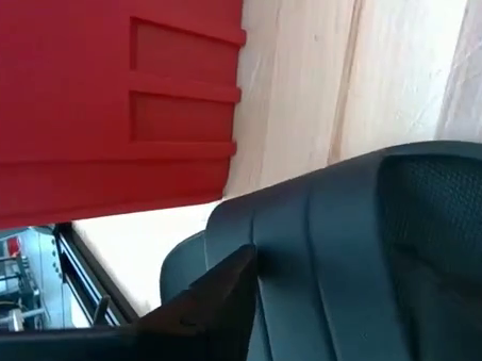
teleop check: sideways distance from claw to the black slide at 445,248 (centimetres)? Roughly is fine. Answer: 3 centimetres to the right
